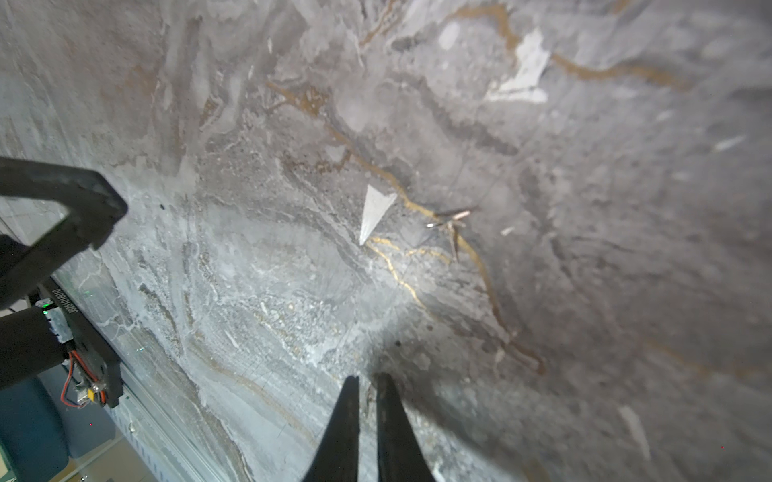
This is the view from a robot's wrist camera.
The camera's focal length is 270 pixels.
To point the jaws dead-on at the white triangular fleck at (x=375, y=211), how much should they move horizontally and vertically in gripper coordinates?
Right by 1 millimetre, up by 57 millimetres.

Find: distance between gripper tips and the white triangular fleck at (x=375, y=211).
Approximately 59 millimetres.

